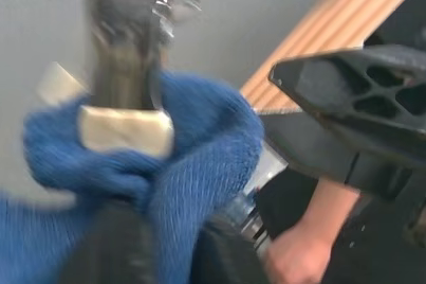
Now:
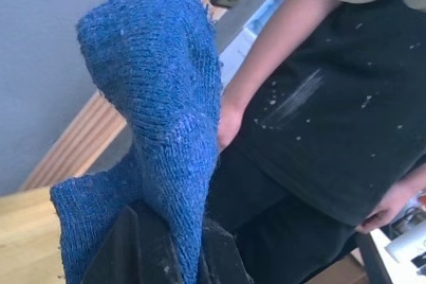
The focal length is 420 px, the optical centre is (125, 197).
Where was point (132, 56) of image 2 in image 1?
moved
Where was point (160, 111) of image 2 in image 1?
moved
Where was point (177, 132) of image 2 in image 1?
moved
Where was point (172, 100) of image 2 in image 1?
moved
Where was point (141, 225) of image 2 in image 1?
on the gripper
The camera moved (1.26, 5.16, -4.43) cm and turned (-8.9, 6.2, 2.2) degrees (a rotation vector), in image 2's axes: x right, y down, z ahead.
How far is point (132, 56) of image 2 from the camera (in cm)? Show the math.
In image 1: it moved, so can't triangulate
Depth ≈ 8.7 cm
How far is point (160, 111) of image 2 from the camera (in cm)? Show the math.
In image 1: it moved, so can't triangulate
Depth ≈ 8.3 cm
